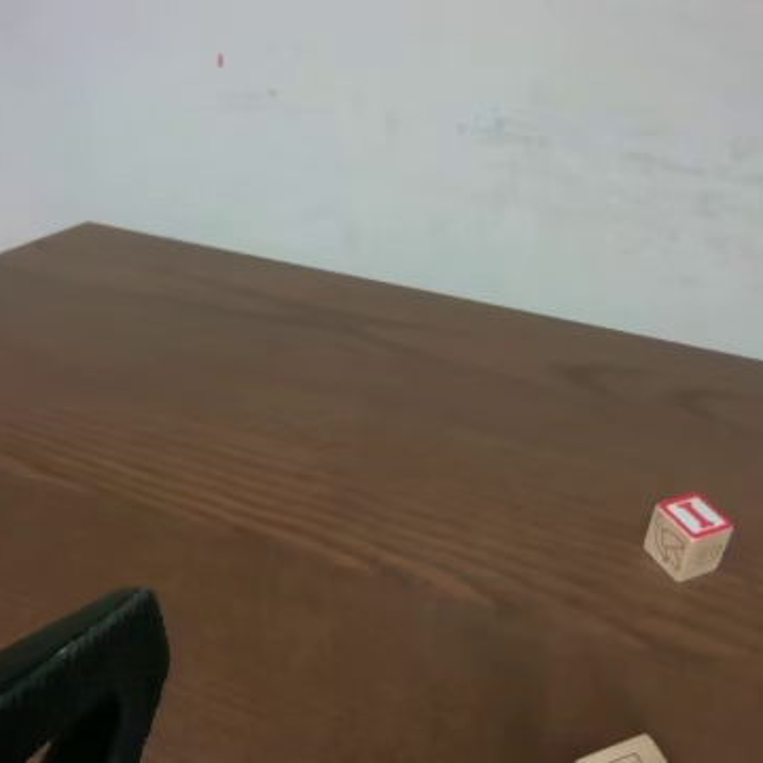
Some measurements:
Operator: Along the approach direction, how far must the gripper still advance to reach the block near column 689, row 533? No need to be exact.
Robot: 21 cm
Operator: Relative to my fingertips, how far to the side is the block near column 689, row 533? No need to be exact.
Robot: 11 cm right
